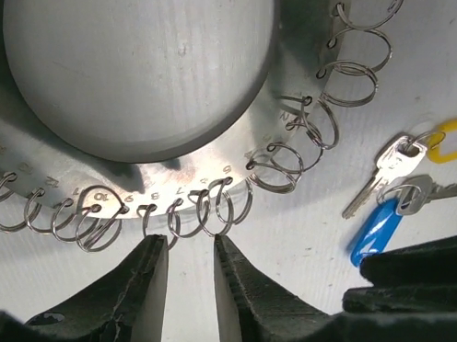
[request] Turning the picture 90 degrees anticlockwise into portrait, which half would hold the blue-tagged key at pixel [373, 237], the bottom or top?
[reply] top
[request] In an upside-down mirrored copy of this picture, flipped only top to bottom, which half holds the blue-tagged key at pixel [373, 237]: right or left?
[reply] right
